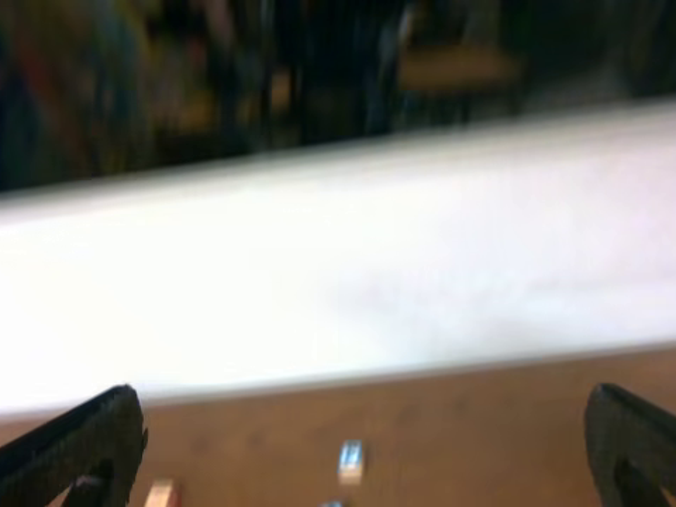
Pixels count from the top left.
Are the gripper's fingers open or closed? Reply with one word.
Open
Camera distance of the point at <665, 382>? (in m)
Roughly 0.67 m.
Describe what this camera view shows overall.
A blurry brown surface runs along the bottom, with a few small objects on it, including a blue and white one, and dark gripper fingers at both lower corners. Behind it is a broad, bright white band, and above that is a dark, cluttered background too blurred to make out.
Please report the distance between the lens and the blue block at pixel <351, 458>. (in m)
0.64 m.
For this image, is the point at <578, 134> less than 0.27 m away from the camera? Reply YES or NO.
NO
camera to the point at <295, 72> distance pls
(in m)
Roughly 0.59 m.
